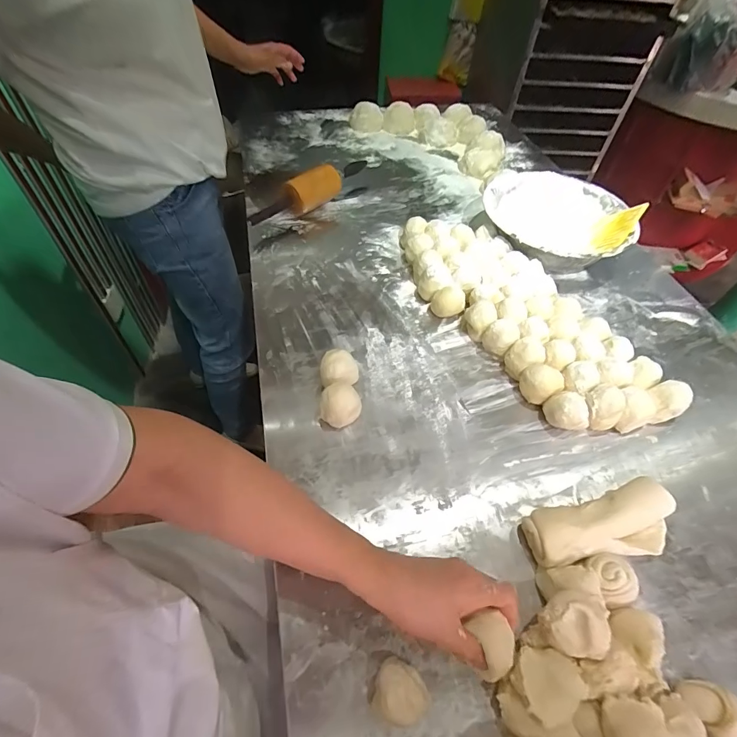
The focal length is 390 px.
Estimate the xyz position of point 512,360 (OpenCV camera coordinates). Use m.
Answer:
(0.212, -0.013, 0.580)

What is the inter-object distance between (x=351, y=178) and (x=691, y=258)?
1.934 meters

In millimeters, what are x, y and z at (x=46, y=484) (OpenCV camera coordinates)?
(-197, 71, 240)

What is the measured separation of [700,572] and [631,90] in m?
1.802

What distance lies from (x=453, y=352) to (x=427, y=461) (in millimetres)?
194

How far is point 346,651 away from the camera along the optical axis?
387mm

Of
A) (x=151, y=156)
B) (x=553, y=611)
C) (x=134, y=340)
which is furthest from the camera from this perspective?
(x=134, y=340)

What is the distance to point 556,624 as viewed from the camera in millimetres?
360

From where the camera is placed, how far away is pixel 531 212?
2.720 ft

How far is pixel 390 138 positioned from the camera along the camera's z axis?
3.552 ft

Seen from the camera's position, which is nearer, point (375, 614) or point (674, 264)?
point (375, 614)

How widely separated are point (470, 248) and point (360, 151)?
52.2cm

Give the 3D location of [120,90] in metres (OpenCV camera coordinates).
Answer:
(-0.407, -0.455, 0.643)

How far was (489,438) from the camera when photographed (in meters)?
0.531

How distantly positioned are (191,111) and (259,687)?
89.9 centimetres

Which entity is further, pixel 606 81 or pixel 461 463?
pixel 606 81

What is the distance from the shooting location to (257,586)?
1.614 feet

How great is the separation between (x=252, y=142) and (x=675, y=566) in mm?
1200

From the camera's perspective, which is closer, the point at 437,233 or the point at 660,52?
the point at 437,233

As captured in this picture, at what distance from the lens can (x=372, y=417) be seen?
540mm

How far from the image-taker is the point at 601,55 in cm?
140.4

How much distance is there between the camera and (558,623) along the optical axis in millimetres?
359

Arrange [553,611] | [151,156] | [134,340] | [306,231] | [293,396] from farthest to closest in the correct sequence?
1. [134,340]
2. [306,231]
3. [151,156]
4. [293,396]
5. [553,611]
